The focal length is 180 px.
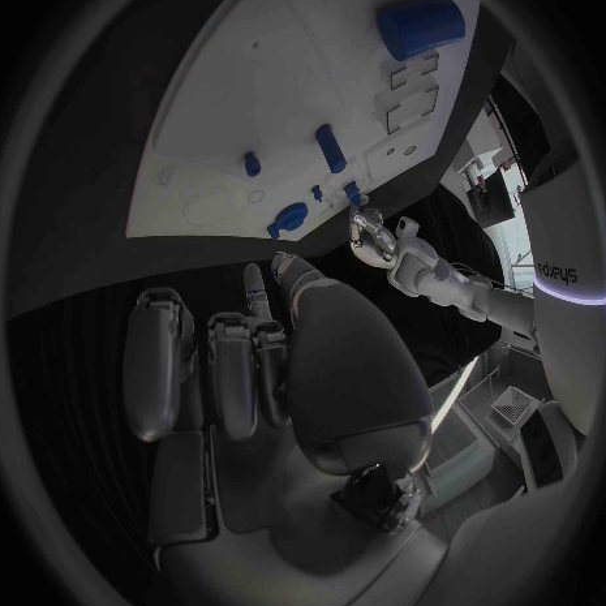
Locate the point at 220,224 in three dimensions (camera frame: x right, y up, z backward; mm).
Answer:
(-118, 90, -226)

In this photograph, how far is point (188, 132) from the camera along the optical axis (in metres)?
0.08

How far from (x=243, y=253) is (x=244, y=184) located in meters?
0.21

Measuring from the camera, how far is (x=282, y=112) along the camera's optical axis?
0.10 metres

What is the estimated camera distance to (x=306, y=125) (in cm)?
12.2

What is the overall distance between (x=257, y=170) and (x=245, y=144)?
0.02 meters

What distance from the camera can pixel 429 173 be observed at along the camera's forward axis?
1.209 feet

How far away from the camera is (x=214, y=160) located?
0.369 ft

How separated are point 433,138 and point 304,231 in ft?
1.07

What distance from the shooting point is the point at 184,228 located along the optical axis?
0.615ft

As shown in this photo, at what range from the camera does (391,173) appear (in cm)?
29.6

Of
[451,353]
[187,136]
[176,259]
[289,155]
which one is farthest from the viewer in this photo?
[451,353]

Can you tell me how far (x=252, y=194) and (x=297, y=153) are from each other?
0.08 metres

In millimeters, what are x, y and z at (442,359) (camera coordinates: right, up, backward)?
(981, -319, -982)

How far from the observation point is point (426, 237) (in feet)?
3.64

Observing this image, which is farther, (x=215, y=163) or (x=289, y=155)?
(x=289, y=155)

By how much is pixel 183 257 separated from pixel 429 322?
51.54 inches

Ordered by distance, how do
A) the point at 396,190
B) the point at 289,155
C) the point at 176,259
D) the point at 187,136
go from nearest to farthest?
the point at 187,136 < the point at 289,155 < the point at 176,259 < the point at 396,190

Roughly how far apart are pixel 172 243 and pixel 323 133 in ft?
0.73

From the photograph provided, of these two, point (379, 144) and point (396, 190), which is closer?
point (379, 144)

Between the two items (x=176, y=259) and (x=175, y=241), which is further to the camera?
(x=176, y=259)

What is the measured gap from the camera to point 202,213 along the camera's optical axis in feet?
0.59

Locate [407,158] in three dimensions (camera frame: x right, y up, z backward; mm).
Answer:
(193, 212, -246)
